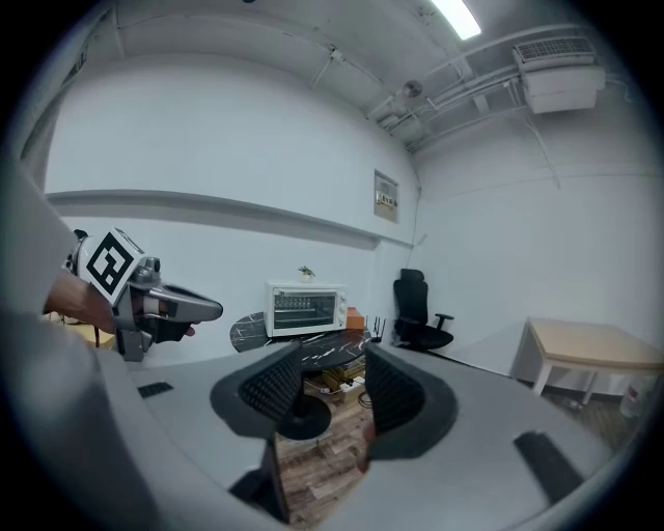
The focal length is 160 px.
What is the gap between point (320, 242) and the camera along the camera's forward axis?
1.380 metres

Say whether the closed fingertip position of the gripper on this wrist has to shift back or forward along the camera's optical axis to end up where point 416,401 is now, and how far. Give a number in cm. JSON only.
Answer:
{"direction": "back", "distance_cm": 5.3}

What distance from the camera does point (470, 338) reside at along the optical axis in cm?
133.3

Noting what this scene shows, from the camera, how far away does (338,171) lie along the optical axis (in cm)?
128.7

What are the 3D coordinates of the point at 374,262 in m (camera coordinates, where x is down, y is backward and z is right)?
(-0.050, -1.752, 0.443)

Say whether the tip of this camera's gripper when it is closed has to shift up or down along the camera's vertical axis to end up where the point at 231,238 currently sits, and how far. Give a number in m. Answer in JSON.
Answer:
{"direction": "up", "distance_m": 0.263}

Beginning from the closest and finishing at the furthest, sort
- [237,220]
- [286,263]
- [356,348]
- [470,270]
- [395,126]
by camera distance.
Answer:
1. [356,348]
2. [237,220]
3. [286,263]
4. [470,270]
5. [395,126]

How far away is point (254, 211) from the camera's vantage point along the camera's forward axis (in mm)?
1070

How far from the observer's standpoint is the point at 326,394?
43.84 inches

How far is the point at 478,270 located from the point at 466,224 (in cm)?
54.1

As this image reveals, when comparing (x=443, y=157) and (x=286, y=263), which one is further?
(x=443, y=157)

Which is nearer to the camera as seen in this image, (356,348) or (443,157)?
(356,348)

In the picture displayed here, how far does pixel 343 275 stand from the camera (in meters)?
1.535

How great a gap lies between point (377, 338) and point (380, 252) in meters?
0.909

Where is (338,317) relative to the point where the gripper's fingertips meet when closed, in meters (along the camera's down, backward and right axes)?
(0.222, -0.718, 0.026)

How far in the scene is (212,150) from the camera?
0.740 meters

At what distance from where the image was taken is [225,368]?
0.061 m

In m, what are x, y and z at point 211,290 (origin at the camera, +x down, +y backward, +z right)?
(0.165, -0.919, -0.866)

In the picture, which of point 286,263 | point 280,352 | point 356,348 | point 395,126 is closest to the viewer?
point 280,352

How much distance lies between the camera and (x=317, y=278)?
137.8 centimetres

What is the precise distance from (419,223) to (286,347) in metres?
2.323

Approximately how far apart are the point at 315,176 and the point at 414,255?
157.8cm

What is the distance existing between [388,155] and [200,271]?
7.566ft

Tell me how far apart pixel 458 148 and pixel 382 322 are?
2466 millimetres

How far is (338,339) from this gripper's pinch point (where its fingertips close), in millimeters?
724

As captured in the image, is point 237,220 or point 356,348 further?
point 237,220

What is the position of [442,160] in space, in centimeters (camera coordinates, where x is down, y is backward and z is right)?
(-147.1, -164.7, 147.1)
